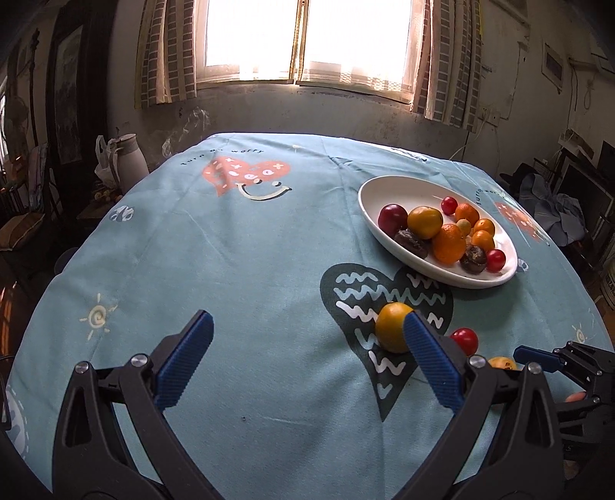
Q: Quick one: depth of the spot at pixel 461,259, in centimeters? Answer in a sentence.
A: The camera is separated from the spot at pixel 461,259 by 24.7 centimeters.
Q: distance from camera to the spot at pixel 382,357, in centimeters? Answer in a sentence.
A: In this image, the depth of the spot at pixel 382,357 is roughly 17.1 centimeters.
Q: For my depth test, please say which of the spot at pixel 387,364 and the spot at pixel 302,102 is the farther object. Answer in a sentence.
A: When the spot at pixel 387,364 and the spot at pixel 302,102 are compared by camera distance, the farther is the spot at pixel 302,102.
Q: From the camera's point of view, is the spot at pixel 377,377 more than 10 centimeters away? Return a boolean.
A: True
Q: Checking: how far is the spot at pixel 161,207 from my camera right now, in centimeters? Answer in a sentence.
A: The spot at pixel 161,207 appears at a camera distance of 27.6 centimeters.
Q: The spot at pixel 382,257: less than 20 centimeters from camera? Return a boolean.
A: False
